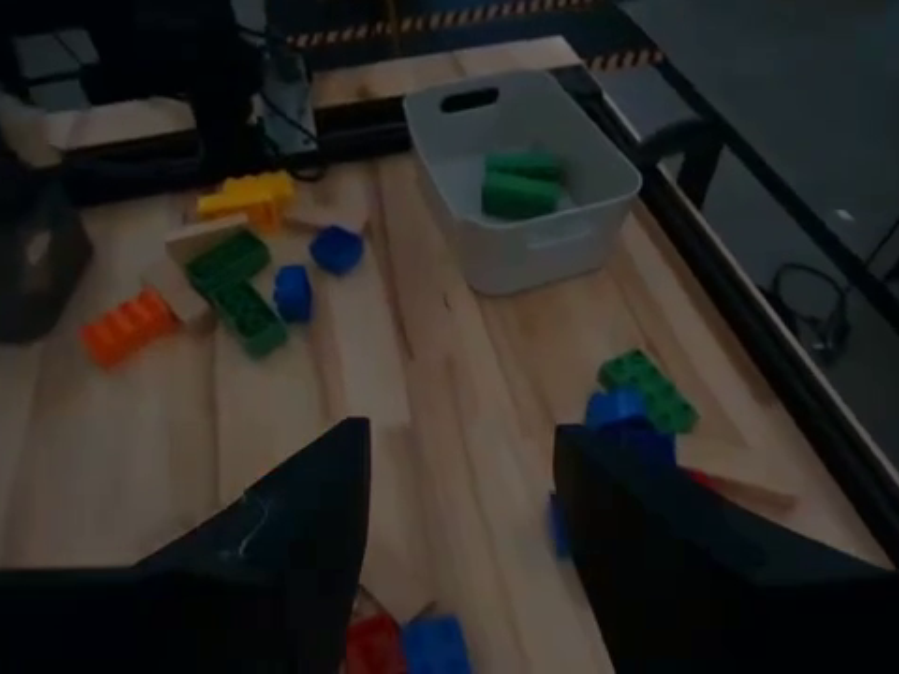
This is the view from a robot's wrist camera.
If the robot finishes with the small blue brick at (613,409) and moves on to the small blue block at (338,246), is its sideways motion in the image to the left or right? Answer in JSON.
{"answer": "left"}
Would the left arm have the shorter reach to the small blue brick at (613,409), if arms stood at the photo's left and right edges? Answer in JSON.
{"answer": "no"}
If the photo were rotated 90 degrees clockwise, which would be further left: the small blue brick at (613,409) or the small blue block at (338,246)? Answer in JSON.
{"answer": "the small blue brick"}
